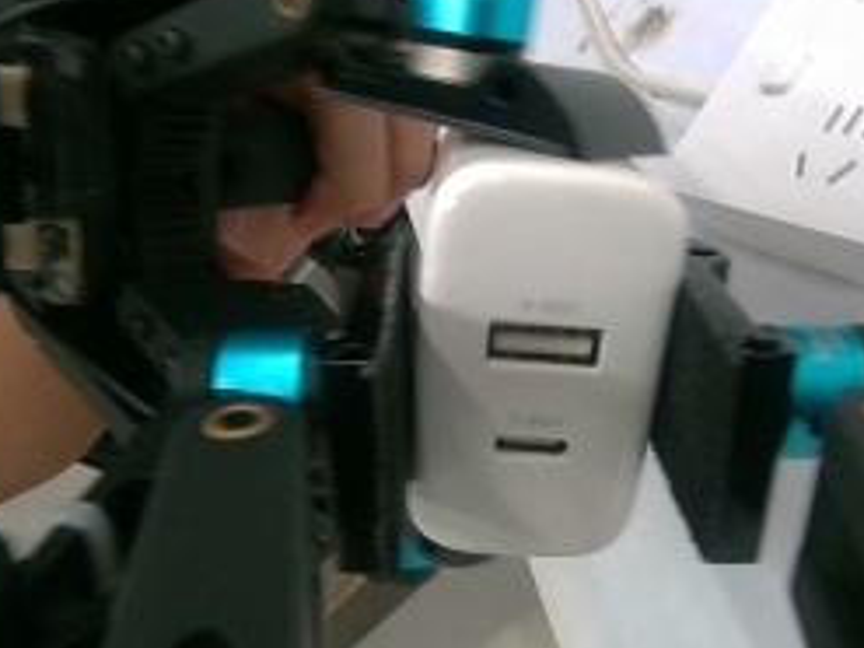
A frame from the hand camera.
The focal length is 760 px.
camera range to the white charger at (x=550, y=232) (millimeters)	88
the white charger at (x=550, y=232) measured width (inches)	1.2
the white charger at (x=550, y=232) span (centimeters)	5.1
